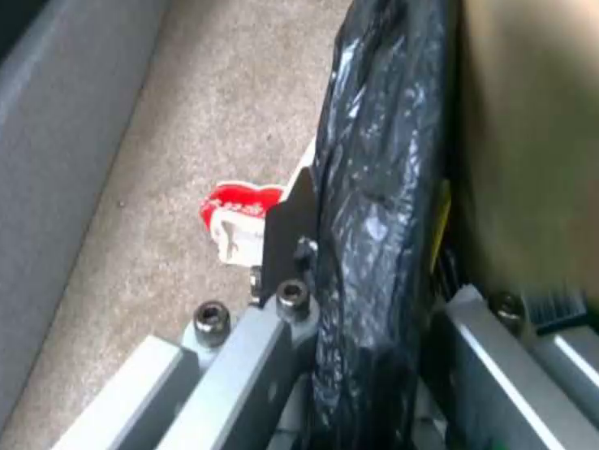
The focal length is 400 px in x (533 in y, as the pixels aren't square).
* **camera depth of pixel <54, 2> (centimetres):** 42.1
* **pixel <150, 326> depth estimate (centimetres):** 39.5
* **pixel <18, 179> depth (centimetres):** 38.6
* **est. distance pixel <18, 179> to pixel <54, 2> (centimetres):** 16.1
